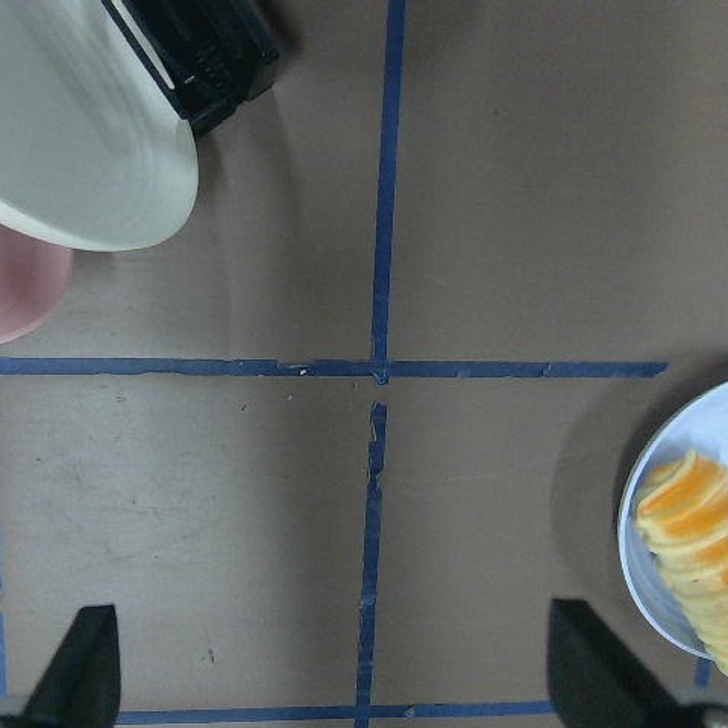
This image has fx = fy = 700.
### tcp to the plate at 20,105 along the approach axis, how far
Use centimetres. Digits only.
16.3

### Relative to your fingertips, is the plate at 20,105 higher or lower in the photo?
higher

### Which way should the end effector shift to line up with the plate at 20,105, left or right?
left

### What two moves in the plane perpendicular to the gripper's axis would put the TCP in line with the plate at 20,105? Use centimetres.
left: 12.3, up: 15.4

